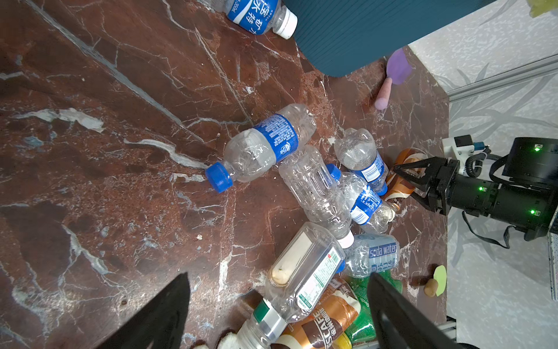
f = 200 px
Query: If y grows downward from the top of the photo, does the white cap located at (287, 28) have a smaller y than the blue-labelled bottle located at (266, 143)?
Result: Yes.
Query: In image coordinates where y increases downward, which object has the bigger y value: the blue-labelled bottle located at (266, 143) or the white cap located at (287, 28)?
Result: The blue-labelled bottle.
